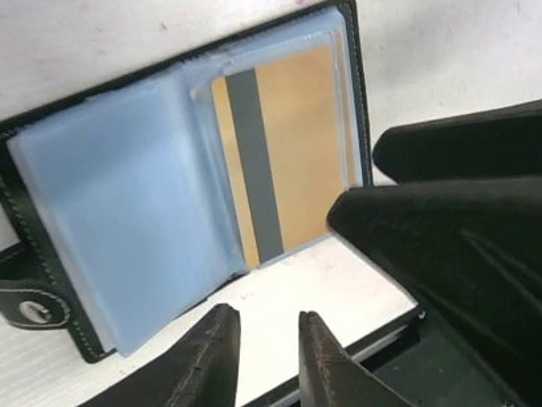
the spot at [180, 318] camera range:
25.4 centimeters
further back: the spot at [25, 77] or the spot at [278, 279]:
The spot at [278, 279]
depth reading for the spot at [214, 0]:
21.7 centimeters
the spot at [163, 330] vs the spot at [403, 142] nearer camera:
The spot at [403, 142]
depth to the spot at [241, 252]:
25.4 centimeters
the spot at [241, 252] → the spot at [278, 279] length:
3.7 centimeters
